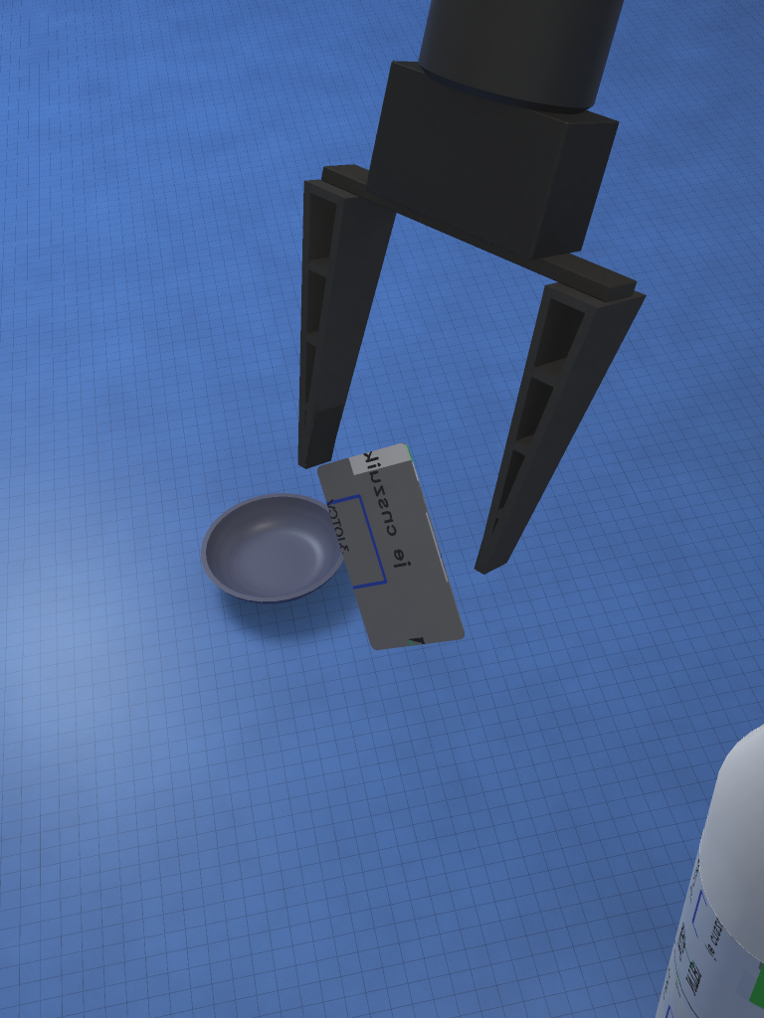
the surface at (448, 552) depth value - 71.0 cm
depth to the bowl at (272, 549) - 71.3 cm
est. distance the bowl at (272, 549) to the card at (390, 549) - 20.4 cm
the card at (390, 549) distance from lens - 52.2 cm
